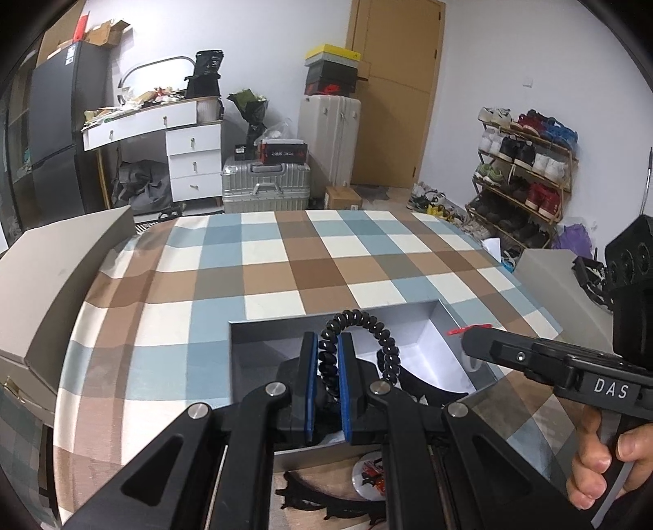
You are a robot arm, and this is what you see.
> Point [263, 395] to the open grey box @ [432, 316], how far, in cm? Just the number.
19.3
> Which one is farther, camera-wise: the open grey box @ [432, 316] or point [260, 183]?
point [260, 183]
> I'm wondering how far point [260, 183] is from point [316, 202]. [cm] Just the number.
44.9
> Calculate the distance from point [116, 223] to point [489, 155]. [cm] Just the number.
173.2
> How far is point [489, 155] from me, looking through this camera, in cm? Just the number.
116.3
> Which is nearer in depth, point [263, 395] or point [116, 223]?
point [263, 395]
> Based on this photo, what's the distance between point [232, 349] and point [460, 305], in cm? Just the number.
29.3
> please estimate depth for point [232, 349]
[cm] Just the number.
16.0
